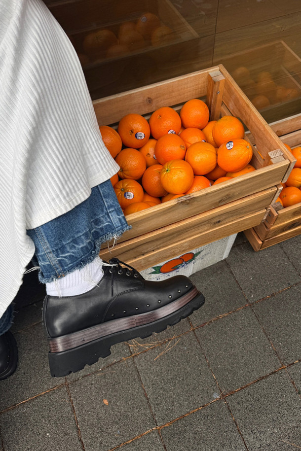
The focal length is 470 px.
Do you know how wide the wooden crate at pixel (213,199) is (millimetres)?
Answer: 418 millimetres
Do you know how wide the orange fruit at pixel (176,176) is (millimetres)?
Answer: 70 millimetres
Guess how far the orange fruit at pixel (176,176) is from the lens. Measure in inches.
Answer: 37.6 inches
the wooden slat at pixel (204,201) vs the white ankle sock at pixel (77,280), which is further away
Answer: the wooden slat
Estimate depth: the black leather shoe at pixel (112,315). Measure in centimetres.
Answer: 89.9 centimetres
